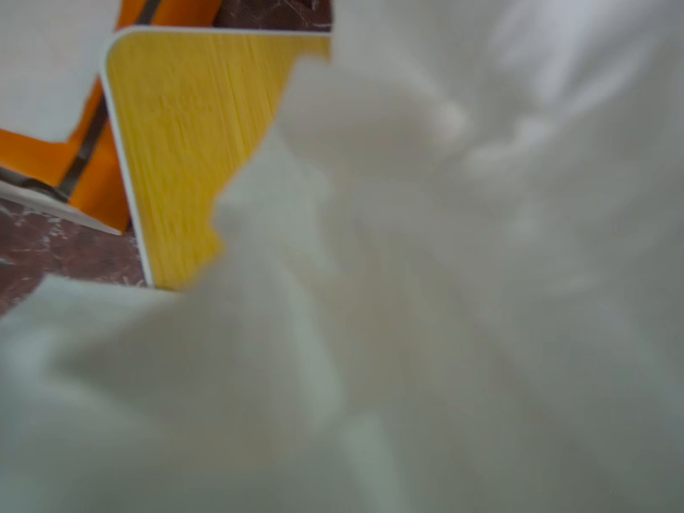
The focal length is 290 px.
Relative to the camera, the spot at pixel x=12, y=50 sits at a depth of 8.8 cm.
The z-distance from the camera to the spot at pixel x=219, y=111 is 13.4 cm.
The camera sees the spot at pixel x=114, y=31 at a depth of 10.5 cm.
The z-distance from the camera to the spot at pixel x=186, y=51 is 12.7 cm.
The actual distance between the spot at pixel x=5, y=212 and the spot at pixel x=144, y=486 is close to 15.9 cm.
